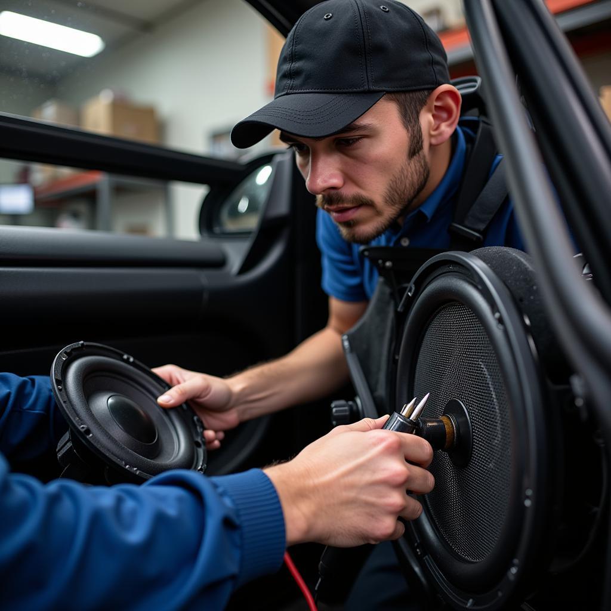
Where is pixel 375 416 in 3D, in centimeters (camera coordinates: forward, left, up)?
(79, -10, -16)

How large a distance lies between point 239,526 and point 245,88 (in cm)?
346

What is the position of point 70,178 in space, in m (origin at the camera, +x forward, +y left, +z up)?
(4.02, 1.76, 0.96)

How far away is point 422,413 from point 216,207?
93cm

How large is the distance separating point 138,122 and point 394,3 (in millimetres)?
3395

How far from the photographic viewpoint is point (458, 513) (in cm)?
56

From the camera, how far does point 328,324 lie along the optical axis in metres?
1.23

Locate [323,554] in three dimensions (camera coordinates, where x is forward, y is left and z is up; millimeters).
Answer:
(637, -22, -296)

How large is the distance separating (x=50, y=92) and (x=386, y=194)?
797mm

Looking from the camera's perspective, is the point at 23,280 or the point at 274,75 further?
the point at 274,75

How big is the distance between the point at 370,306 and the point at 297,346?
384 millimetres

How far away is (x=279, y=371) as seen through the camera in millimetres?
1014

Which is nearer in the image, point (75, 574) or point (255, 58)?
point (75, 574)

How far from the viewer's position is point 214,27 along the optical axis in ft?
11.9

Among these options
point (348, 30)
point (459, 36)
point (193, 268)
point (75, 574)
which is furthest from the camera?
point (459, 36)

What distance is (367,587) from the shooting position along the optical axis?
31.2 inches

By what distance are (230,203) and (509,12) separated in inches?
40.2

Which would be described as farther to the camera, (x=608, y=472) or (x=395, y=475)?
(x=395, y=475)

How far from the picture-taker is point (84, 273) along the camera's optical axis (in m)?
0.93

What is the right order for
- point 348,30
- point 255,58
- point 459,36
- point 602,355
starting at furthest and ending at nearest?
point 255,58
point 459,36
point 348,30
point 602,355

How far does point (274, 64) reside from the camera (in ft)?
7.82

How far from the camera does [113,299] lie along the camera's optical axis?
95cm

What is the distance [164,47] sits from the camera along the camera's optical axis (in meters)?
4.00
